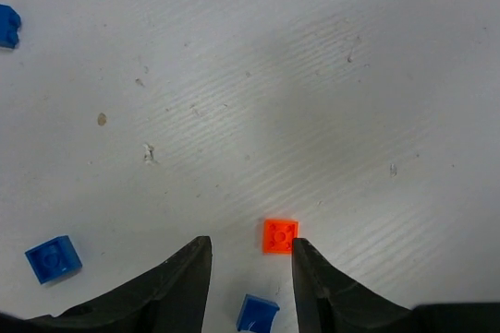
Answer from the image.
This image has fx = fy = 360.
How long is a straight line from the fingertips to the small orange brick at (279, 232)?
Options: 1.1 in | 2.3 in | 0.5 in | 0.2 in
1.1 in
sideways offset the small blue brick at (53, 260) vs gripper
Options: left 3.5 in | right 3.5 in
left 3.5 in
